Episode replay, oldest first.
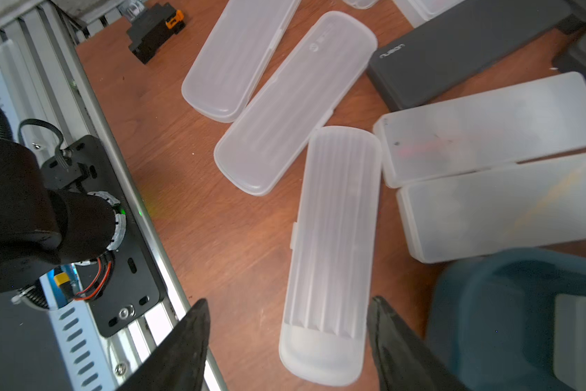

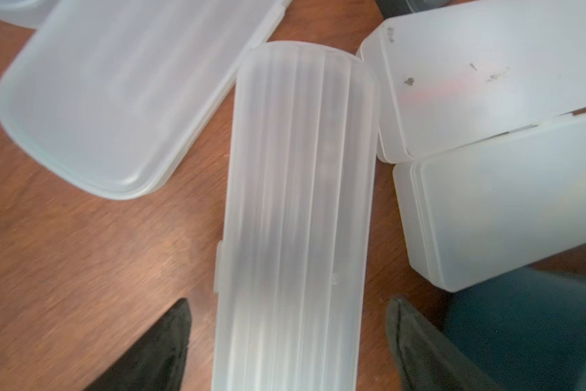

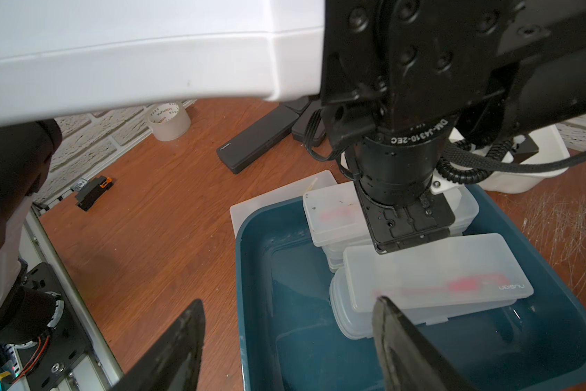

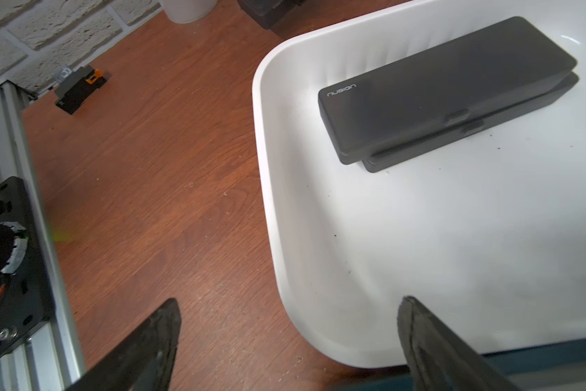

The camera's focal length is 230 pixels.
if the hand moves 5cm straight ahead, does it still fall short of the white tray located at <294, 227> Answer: Yes.
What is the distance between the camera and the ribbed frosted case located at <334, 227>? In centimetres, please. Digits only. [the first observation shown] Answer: 23.7
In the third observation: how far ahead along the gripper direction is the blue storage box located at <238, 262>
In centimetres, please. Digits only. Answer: 16.4
